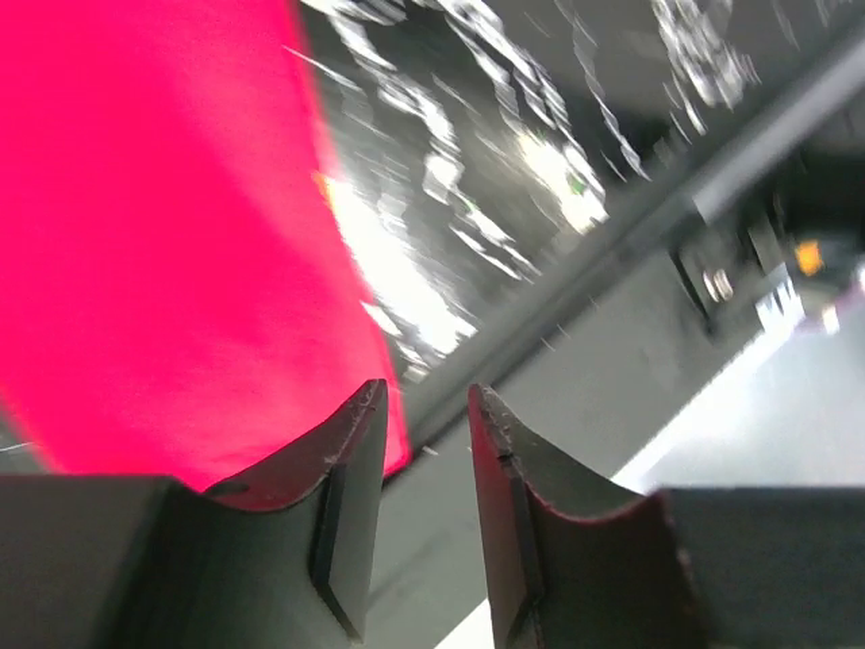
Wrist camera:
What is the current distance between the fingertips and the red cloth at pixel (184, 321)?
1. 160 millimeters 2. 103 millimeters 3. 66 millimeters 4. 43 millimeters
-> 1. 160 millimeters
